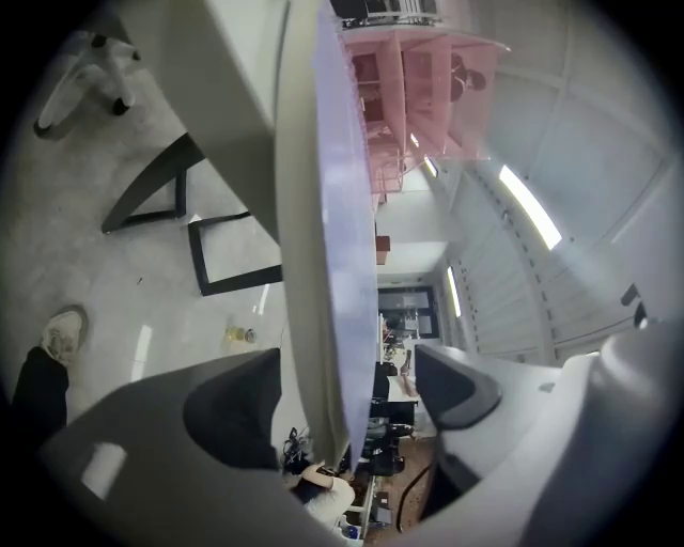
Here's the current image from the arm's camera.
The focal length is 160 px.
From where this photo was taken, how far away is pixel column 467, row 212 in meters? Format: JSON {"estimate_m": 3.03}
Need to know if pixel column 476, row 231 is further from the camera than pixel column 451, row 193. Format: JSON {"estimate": false}
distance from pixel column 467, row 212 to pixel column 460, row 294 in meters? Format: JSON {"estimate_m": 1.97}
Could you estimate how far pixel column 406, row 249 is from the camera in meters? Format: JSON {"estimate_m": 3.69}
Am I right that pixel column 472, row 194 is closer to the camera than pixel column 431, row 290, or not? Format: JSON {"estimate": true}
